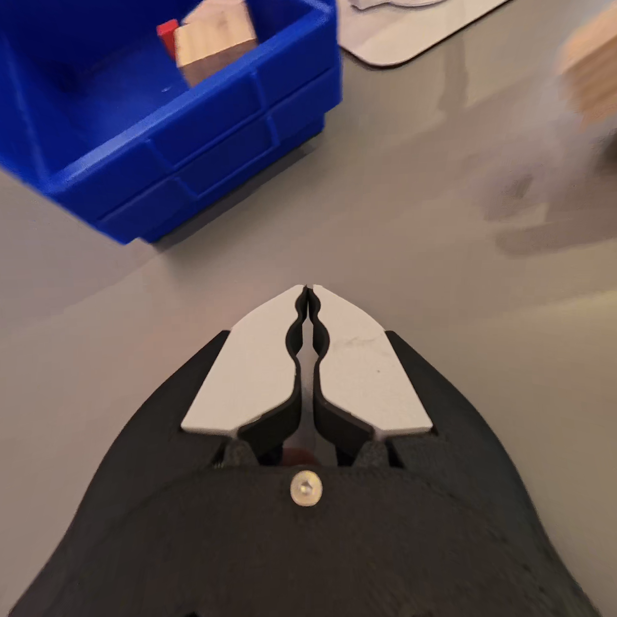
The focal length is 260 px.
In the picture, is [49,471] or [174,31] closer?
[49,471]

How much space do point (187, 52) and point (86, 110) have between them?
0.600ft

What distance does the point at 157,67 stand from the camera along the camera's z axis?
0.270m

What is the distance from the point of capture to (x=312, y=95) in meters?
0.185

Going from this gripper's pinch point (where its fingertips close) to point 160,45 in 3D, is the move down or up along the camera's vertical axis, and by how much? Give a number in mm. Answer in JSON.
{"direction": "up", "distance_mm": 280}

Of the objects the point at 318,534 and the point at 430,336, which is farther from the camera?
the point at 430,336

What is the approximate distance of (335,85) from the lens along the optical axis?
189 millimetres

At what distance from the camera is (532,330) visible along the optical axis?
0.472 ft

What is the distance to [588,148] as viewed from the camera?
178 millimetres

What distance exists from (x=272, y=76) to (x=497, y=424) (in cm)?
23.8

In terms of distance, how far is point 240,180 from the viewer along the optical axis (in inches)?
8.68

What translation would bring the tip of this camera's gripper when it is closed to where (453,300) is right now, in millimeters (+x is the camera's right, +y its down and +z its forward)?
(88, 6, 16)

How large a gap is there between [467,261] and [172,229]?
22.8cm

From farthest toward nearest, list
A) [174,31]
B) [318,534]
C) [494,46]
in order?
[174,31], [494,46], [318,534]

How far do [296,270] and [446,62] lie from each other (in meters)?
0.242

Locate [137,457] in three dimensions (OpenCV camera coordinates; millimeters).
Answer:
(-38, 33, 57)

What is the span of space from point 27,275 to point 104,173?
170 mm

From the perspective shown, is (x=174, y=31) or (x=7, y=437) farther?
(x=174, y=31)

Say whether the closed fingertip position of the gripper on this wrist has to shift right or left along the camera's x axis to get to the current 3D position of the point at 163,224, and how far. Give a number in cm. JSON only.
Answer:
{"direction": "left", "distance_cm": 11.7}

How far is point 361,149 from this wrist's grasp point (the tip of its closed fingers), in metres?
0.150

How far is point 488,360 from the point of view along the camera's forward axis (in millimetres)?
143

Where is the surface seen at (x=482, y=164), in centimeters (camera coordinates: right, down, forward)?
(12.7, -10.5, 18.9)

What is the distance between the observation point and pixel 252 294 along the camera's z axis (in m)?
0.186

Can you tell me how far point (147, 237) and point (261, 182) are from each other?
0.105 metres

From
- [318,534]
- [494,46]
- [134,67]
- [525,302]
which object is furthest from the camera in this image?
[134,67]

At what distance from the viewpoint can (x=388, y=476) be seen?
0.051 meters

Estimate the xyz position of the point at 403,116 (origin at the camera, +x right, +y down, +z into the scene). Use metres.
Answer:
(0.081, -0.164, 0.221)
